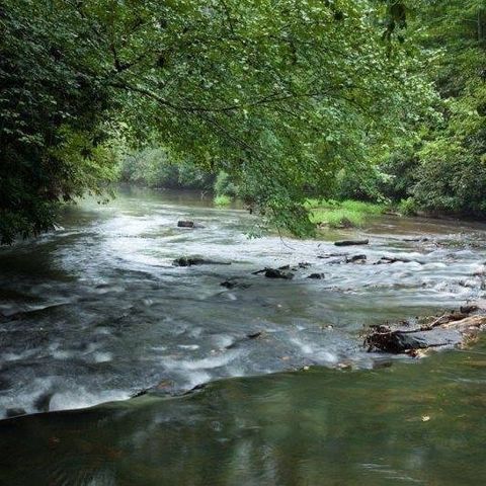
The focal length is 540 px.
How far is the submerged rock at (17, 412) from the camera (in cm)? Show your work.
Edge pixels: (5, 414), (25, 411)
True size ~ 19.3 cm
Apparent size = sqrt((25 - 5)**2 + (414 - 411)**2) = 20 px
Depth = focal length * true size / apparent size = 540 * 19.3 / 20 = 521.1 cm
